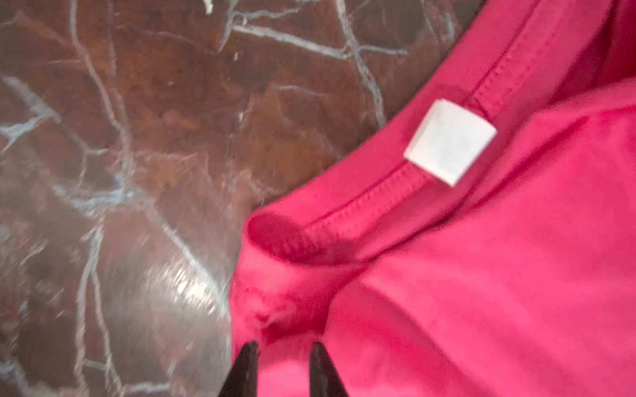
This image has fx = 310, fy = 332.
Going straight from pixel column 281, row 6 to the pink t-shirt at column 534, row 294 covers 6 inches.
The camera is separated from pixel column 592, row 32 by 5 inches.
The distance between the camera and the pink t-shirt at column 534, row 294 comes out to 6 inches.
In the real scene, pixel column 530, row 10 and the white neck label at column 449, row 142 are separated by 2 inches, point to point.
